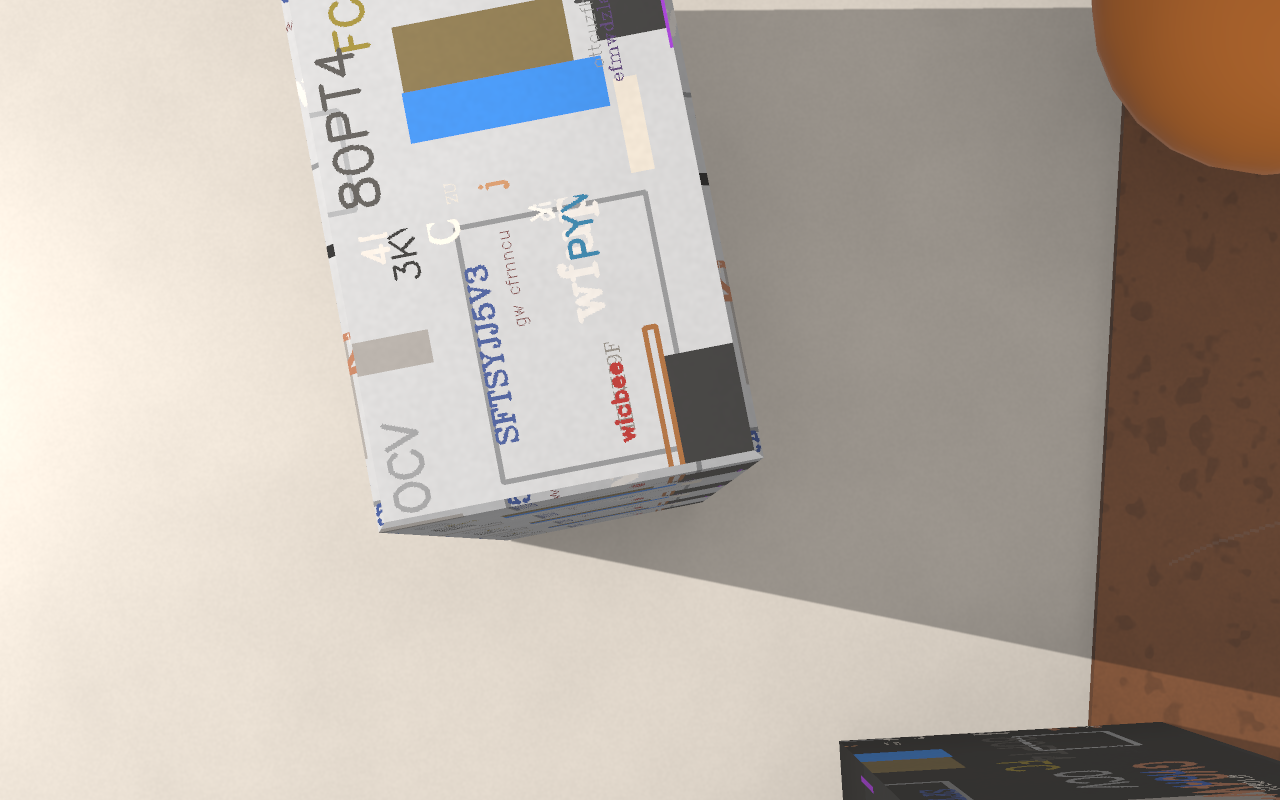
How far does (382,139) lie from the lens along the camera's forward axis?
0.582ft

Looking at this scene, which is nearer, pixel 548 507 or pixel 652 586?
pixel 548 507

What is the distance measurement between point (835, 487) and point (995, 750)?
0.060 meters

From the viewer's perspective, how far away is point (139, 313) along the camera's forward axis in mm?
351

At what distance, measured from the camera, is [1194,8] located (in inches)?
11.93

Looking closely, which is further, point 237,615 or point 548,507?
point 237,615

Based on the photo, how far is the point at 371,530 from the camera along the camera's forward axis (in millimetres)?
347

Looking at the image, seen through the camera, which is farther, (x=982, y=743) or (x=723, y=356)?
(x=982, y=743)

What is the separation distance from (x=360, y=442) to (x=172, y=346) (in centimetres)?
4.0

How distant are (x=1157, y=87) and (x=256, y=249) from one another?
165 millimetres

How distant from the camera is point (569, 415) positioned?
6.90 inches

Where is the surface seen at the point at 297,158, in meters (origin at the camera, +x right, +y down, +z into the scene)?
(-0.064, -0.045, 0.353)

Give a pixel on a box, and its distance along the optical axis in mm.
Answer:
(522, 260), 176 mm

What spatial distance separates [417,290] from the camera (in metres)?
0.176

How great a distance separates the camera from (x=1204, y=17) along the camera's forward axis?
0.991ft

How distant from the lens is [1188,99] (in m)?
0.311

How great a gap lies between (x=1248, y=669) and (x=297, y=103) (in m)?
0.205

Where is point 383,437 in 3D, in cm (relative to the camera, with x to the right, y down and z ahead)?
(-2.4, 0.4, 17.5)
